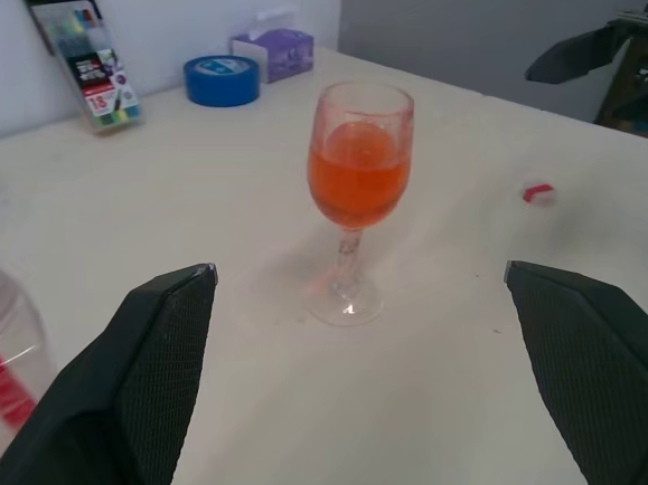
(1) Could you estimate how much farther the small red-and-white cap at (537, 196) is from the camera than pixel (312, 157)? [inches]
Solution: 9.0 inches farther.
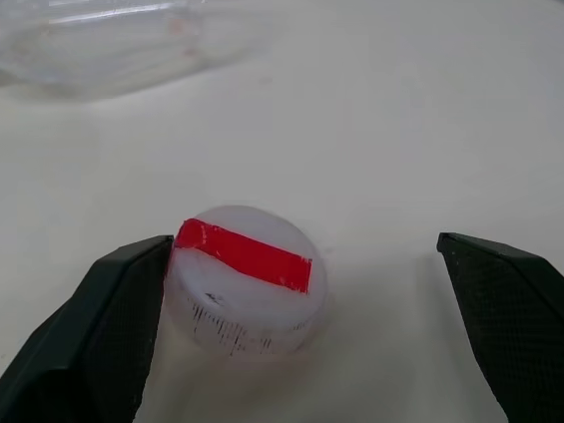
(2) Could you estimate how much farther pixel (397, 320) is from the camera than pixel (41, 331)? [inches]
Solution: 1.7 inches farther.
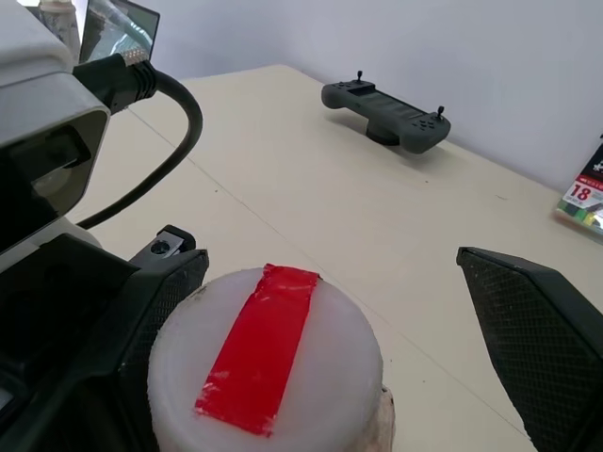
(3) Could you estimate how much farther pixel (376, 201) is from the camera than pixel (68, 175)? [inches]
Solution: 14.4 inches farther.
